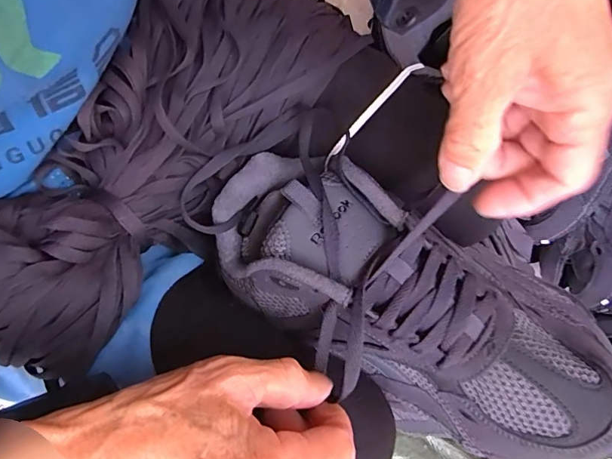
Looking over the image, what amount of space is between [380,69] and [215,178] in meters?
0.14

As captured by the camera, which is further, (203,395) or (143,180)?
(143,180)

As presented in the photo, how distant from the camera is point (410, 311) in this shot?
8.85 inches

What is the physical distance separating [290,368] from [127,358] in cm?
9.9

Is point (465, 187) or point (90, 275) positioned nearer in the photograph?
point (465, 187)

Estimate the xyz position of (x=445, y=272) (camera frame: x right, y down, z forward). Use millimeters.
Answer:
(74, 23, 233)

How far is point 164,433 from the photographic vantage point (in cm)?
15.4

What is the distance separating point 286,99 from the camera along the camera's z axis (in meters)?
0.29

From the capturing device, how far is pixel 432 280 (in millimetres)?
230

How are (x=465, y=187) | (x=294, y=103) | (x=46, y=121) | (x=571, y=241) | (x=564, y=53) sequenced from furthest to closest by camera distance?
(x=571, y=241) → (x=294, y=103) → (x=46, y=121) → (x=465, y=187) → (x=564, y=53)

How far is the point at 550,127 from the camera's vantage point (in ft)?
0.61

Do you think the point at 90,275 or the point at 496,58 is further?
the point at 90,275

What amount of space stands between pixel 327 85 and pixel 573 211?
47.4 cm

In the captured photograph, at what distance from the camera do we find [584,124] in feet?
0.58

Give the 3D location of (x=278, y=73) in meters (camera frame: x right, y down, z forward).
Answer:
(-0.019, -0.103, 0.287)

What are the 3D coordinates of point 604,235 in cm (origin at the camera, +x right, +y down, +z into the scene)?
(39.0, 0.9, 58.9)

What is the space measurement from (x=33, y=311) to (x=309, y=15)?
25.4 centimetres

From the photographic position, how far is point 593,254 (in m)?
0.60

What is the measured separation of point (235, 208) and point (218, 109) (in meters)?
0.06

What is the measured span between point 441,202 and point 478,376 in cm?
9.0

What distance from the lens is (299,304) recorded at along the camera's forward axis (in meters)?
0.24

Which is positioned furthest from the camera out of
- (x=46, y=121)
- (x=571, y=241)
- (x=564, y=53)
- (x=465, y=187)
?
(x=571, y=241)

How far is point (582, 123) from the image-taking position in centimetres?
17.7
